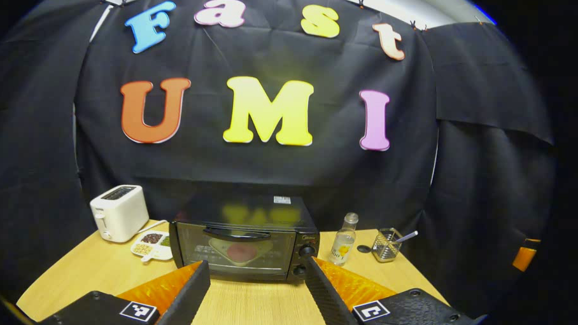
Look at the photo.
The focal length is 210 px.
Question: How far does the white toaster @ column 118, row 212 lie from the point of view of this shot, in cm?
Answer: 41.5 centimetres

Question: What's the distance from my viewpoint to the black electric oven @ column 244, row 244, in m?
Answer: 0.380 metres

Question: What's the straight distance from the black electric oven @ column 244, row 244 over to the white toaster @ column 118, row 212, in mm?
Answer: 399 millimetres

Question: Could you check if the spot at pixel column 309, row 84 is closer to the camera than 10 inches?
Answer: no

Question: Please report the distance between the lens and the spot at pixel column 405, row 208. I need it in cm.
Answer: 90.0 centimetres

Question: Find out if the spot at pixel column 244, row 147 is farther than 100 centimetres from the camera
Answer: no

